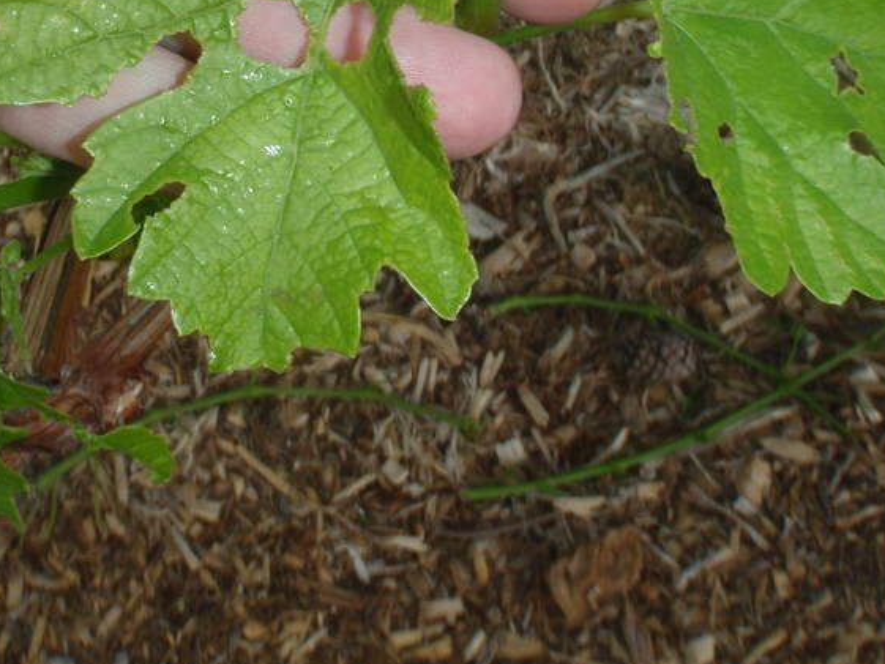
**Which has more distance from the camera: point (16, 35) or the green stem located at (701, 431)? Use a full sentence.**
Between the green stem located at (701, 431) and point (16, 35), the greater distance from the camera belongs to the green stem located at (701, 431).

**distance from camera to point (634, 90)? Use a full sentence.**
The camera is separated from point (634, 90) by 39.6 centimeters.

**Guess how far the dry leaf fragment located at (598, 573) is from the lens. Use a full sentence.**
The dry leaf fragment located at (598, 573) is at a depth of 37.3 centimeters.

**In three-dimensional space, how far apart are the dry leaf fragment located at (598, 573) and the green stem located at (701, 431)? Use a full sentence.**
The direct distance between the dry leaf fragment located at (598, 573) and the green stem located at (701, 431) works out to 3.0 centimeters.

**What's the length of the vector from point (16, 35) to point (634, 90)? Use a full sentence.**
From point (16, 35) to point (634, 90) it is 16.0 centimeters.

